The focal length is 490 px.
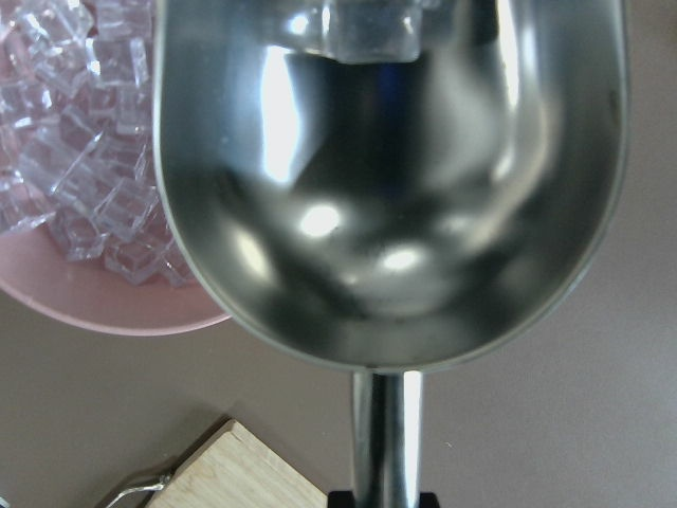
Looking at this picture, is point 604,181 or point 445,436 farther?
point 445,436

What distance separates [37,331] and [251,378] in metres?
0.147

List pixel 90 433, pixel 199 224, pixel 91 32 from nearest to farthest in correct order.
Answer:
pixel 199 224 → pixel 91 32 → pixel 90 433

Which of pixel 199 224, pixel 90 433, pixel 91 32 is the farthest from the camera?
pixel 90 433

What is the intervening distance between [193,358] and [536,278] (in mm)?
275

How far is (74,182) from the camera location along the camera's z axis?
0.248 metres

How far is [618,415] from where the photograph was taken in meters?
0.359

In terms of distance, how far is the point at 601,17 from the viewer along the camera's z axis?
0.106m

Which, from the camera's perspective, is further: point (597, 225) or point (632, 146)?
point (632, 146)

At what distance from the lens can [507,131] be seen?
11.7 cm

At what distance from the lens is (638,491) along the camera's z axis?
373 mm

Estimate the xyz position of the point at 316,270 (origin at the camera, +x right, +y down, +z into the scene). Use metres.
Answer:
(-0.005, 0.004, 0.117)

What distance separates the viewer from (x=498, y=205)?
4.62 inches

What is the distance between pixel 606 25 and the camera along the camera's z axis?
10.6 centimetres

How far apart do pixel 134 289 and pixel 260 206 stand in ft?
0.570

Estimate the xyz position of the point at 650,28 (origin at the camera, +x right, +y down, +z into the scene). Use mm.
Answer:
(191, -138, 300)

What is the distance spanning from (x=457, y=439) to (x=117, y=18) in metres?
0.338

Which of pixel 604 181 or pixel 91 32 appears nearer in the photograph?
pixel 604 181

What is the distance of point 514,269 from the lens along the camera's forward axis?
116 mm

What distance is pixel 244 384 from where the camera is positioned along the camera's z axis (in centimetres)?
34.3

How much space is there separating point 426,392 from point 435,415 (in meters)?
0.020

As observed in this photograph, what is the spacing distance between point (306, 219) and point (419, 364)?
43 mm

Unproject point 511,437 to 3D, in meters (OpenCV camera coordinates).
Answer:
(0.126, 0.136, 0.359)
